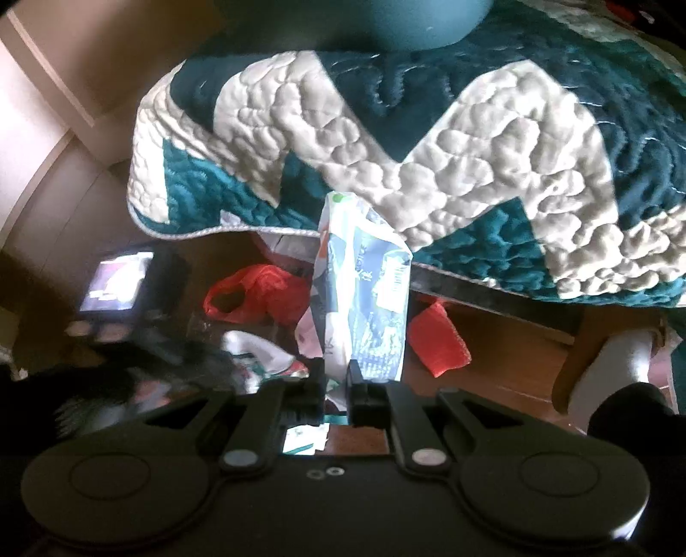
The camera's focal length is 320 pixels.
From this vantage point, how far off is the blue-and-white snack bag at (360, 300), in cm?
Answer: 14.6 cm
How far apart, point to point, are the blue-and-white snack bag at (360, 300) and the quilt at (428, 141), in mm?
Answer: 95 mm
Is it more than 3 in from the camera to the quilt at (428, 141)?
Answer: Yes
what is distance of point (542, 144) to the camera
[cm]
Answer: 12.5 cm
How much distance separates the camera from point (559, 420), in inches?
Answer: 14.2 in
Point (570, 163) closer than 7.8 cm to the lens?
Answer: No
